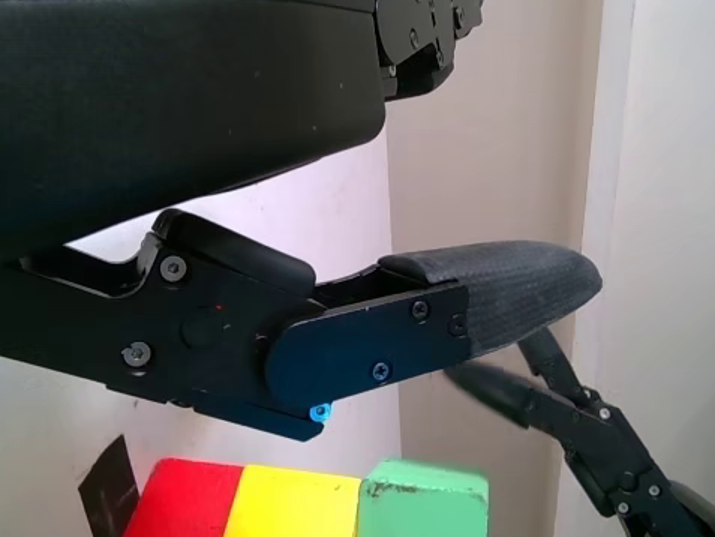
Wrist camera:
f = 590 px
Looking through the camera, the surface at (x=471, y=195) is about 0.947 metres away.
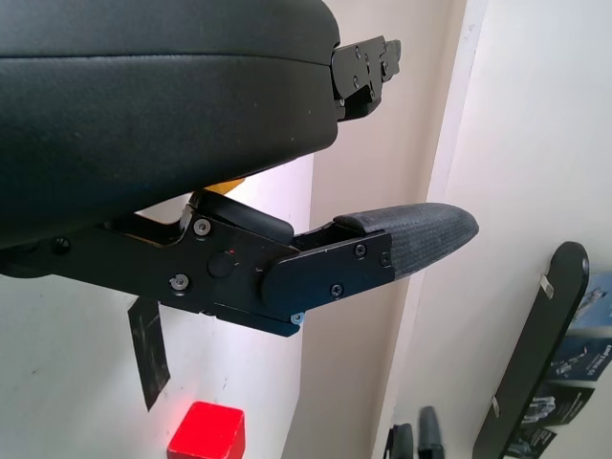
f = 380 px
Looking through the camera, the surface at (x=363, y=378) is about 1.233 metres away.
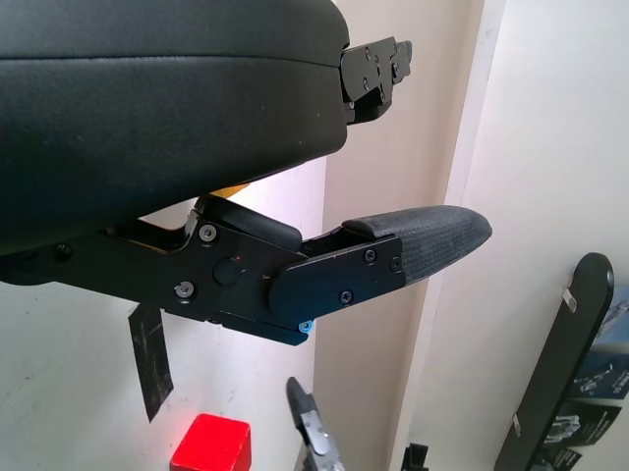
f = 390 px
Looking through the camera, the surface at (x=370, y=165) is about 0.951 metres away.
